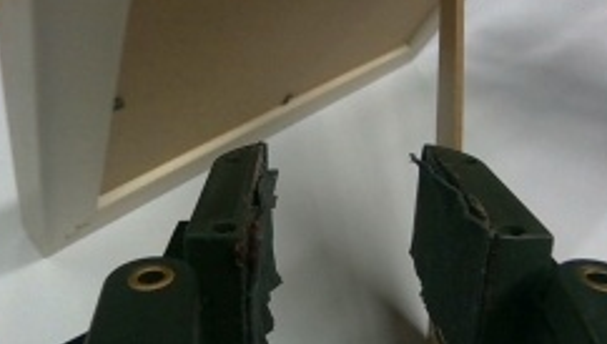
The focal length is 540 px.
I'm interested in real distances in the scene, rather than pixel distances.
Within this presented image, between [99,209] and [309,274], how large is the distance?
0.296ft

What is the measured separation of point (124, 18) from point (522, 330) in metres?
0.10

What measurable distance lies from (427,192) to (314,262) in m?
0.14

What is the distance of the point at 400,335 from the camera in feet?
0.72

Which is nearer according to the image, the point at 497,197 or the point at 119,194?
the point at 497,197

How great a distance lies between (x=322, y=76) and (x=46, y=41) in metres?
0.18

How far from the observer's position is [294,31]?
8.40 inches

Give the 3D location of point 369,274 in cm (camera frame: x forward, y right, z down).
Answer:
(23.6, 2.9, 4.5)

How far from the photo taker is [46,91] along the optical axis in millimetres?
131

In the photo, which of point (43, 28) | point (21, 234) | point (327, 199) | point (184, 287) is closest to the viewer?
point (184, 287)

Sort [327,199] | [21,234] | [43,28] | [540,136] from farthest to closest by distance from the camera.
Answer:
[540,136], [327,199], [21,234], [43,28]

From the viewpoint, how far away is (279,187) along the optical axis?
10.31 inches

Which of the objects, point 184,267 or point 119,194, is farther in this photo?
point 119,194

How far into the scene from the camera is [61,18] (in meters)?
0.11

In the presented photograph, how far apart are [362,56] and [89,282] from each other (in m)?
0.18

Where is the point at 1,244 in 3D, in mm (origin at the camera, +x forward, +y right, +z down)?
(217, -123, 30)

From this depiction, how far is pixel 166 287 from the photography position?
0.229 feet

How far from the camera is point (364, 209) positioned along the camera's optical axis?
0.26 meters

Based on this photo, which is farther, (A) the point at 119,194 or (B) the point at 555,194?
(B) the point at 555,194

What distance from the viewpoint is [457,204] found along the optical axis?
87 millimetres

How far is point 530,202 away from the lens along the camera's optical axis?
284 millimetres

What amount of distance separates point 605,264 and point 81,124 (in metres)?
0.13

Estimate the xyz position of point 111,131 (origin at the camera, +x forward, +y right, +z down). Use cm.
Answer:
(18.0, -6.4, -1.3)
